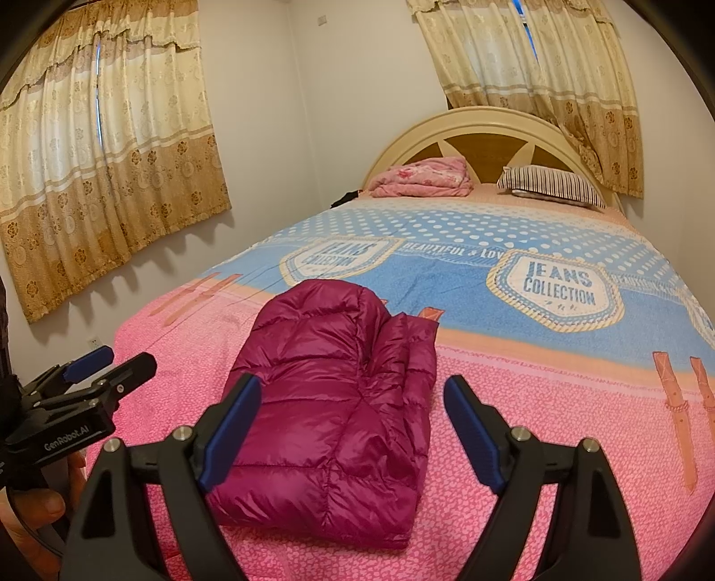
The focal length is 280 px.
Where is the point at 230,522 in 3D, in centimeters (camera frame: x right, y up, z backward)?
(-9.0, -16.2, -14.6)

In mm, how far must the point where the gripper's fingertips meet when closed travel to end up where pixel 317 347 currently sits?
199

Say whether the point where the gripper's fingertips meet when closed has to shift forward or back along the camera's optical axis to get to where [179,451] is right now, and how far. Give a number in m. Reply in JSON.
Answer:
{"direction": "back", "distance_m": 0.068}

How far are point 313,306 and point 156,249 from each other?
1.415m

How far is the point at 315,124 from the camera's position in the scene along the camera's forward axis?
6.461 feet

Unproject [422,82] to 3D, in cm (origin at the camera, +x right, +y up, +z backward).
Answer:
(48.1, 149.3, -134.5)

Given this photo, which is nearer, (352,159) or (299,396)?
(299,396)

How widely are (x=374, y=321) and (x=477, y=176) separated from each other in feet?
5.168

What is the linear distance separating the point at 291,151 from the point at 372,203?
1139 millimetres

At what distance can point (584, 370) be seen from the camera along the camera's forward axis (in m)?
0.255

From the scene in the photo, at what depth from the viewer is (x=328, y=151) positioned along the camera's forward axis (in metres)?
2.045

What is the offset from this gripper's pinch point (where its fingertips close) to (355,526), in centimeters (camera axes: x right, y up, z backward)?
(0.2, -10.1, -0.4)

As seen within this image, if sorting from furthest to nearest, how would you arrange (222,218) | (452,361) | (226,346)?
1. (222,218)
2. (226,346)
3. (452,361)

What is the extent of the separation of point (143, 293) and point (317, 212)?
1606 mm

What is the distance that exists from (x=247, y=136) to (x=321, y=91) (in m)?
0.783

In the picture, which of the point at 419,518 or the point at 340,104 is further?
the point at 340,104

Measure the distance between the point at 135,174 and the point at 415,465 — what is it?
163.6 centimetres

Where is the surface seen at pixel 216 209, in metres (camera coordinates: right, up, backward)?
(-0.847, 0.613, -1.522)

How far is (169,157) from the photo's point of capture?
1.146m

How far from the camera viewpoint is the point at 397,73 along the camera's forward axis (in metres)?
1.387

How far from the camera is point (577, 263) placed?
0.492 metres

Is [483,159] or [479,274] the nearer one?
[479,274]

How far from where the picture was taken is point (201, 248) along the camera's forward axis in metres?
1.544

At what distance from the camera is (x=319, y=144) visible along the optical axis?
2.060 meters

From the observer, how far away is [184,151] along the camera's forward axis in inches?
47.54

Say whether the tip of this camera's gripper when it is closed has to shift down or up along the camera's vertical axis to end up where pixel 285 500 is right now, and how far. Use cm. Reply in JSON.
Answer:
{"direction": "down", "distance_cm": 9.0}

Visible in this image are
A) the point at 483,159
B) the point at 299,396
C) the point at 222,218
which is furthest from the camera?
the point at 222,218
